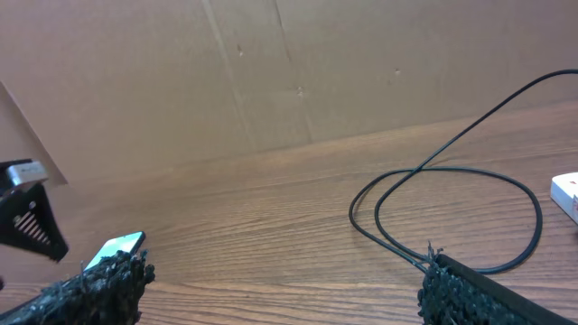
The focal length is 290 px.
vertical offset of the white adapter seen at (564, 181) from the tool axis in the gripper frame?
Down by 7.2 centimeters.

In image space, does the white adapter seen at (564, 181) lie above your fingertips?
Yes.

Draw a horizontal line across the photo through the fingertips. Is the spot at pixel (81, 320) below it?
Yes.

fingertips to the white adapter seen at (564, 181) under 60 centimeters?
Yes.

